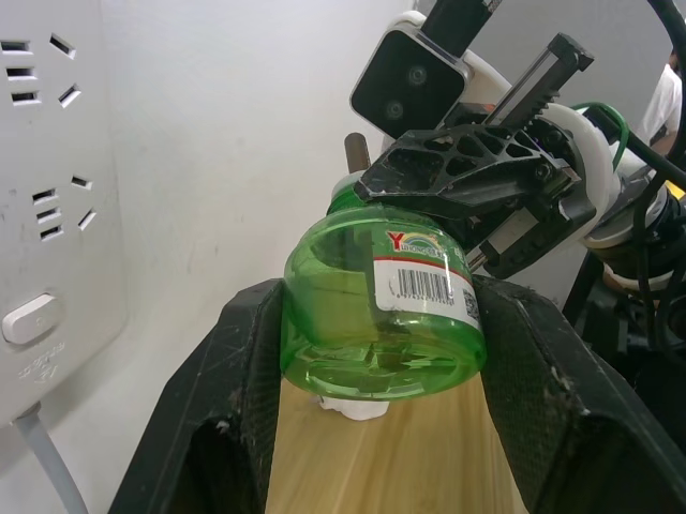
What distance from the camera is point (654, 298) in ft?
0.840

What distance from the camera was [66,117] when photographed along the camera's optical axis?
0.137 meters

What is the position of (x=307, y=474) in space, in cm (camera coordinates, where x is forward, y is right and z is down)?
(35.2, -2.9, 18.8)

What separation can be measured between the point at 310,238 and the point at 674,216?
0.788 feet

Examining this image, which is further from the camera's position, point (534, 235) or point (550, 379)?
point (534, 235)

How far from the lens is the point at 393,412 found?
43.8 cm

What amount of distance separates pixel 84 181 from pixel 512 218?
6.03 inches

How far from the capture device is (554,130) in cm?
15.3

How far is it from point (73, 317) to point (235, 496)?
0.133m

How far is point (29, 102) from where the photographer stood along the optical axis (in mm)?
124

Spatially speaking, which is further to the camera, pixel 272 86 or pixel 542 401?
pixel 272 86

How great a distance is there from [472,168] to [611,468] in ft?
0.245

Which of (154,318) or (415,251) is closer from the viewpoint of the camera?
(415,251)

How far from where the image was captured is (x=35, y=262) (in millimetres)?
140

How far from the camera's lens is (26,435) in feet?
0.566

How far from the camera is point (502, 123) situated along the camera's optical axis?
0.437 ft

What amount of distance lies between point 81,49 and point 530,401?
0.160 m

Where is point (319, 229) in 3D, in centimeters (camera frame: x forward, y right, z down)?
(9.4, -0.5, -0.5)

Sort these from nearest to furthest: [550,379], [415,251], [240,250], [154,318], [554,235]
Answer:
[550,379] → [415,251] → [554,235] → [154,318] → [240,250]

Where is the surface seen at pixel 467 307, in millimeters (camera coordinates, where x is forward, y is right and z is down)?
(83, 25, 11)

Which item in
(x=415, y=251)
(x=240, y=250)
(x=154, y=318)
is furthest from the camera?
(x=240, y=250)

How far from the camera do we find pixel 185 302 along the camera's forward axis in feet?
0.933

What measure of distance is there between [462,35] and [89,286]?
17.2 cm
